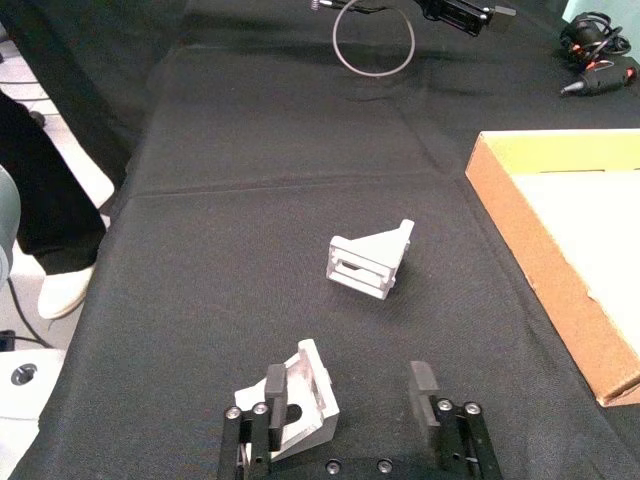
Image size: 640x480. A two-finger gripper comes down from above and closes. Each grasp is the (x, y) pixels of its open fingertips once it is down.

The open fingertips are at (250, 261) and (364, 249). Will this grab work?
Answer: No

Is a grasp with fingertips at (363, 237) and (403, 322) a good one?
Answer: Yes

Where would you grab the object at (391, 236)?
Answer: [[317, 285], [421, 256]]

